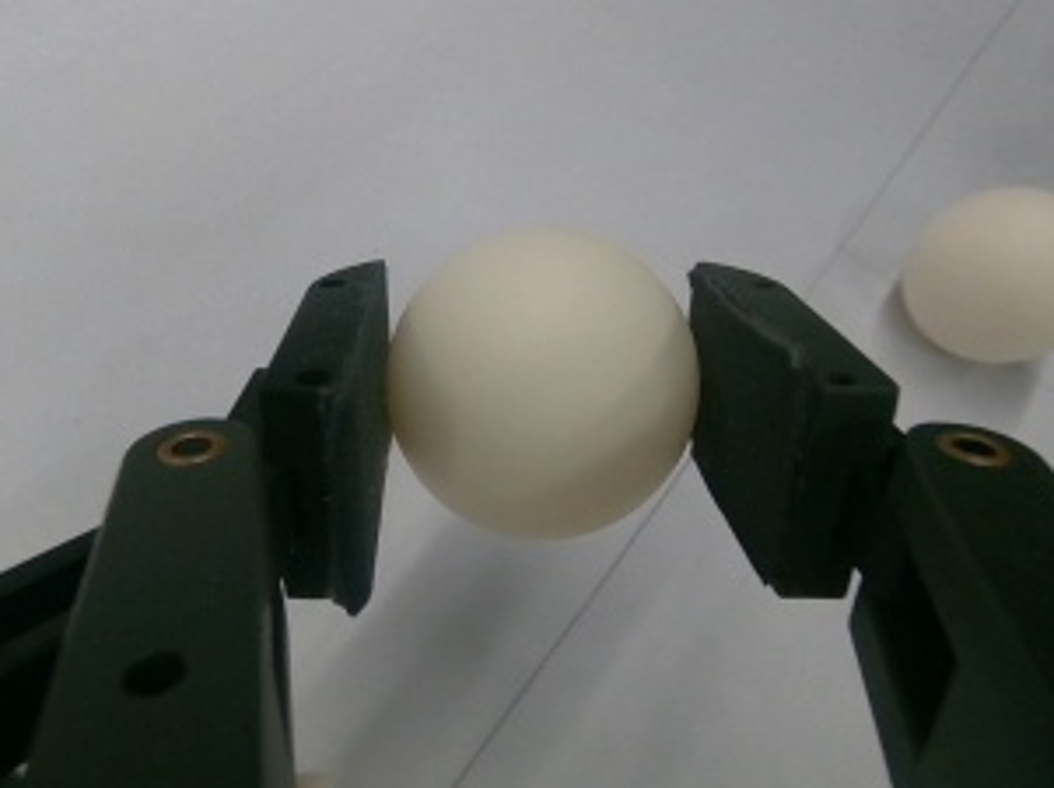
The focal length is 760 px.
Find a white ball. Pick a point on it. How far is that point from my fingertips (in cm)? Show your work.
Where the fingertips would meet: at (522, 359), depth ≈ 10.8 cm
White ball: at (1006, 274), depth ≈ 16.0 cm
Forward = object depth - fingertip depth = 16.0 - 10.8 = 5.2 cm
Right of the fingertips ≈ 10.5 cm
Down from the fingertips ≈ -2.0 cm
Total distance = √(forward² + right² + down²) = √(5.2² + 10.5² + (-2.0)²) = 11.9 cm
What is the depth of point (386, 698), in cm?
13.5
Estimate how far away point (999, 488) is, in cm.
7.1
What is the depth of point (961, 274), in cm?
16.6
